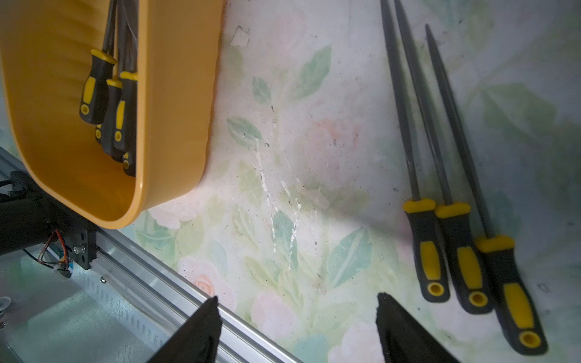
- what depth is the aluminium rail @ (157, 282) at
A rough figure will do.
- 25 cm
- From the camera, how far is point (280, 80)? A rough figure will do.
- 15 cm
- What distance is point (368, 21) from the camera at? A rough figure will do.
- 12 cm
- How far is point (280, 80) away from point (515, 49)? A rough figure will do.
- 13 cm
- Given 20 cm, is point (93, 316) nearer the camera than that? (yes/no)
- no
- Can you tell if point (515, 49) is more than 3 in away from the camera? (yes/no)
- yes
